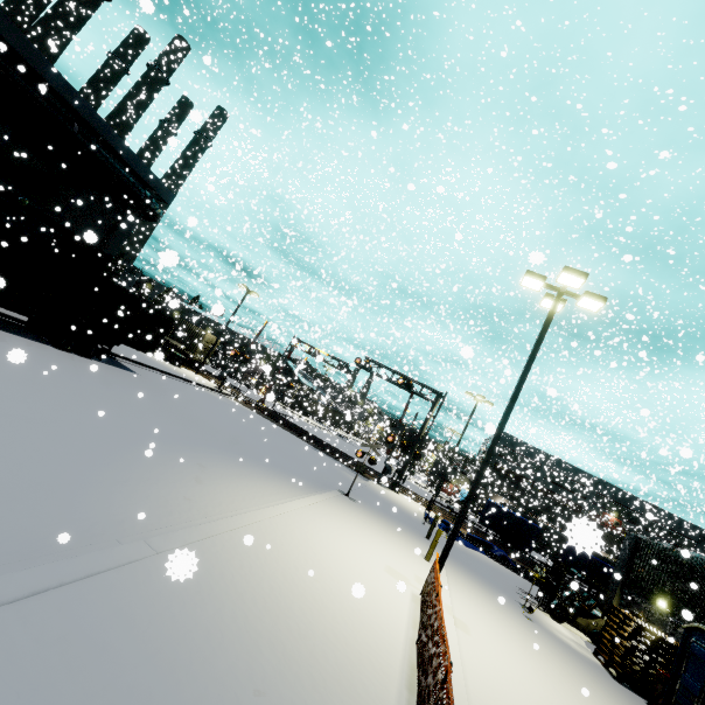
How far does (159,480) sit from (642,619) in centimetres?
1828

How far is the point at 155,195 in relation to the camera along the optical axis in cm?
2469

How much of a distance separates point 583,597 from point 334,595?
1708cm

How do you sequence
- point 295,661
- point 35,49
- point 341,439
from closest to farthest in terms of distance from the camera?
point 295,661, point 35,49, point 341,439

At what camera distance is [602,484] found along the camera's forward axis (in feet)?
207

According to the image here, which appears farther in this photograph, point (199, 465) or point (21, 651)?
point (199, 465)

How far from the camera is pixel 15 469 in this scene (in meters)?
6.22

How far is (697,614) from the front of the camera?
44.0ft

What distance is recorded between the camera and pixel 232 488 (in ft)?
36.2

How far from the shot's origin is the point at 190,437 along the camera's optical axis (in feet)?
46.2

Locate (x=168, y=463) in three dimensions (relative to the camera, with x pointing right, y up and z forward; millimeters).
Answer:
(-4947, -2990, 10173)

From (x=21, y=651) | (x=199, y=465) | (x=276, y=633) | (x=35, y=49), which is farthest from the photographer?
(x=35, y=49)

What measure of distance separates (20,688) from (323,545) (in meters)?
7.25

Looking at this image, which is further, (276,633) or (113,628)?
(276,633)

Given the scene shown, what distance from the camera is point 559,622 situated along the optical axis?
634 inches

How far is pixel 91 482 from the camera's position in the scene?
23.4ft

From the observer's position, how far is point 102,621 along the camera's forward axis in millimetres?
3963

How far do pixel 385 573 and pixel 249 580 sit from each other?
5112 millimetres

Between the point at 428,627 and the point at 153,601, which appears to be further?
the point at 428,627

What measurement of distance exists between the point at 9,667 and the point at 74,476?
4575 mm

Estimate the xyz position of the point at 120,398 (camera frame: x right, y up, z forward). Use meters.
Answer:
(-8.65, -1.71, 14.08)

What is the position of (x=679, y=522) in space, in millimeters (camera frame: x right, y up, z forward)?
(52192, -27009, 59669)

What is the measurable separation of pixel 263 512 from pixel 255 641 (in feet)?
15.3
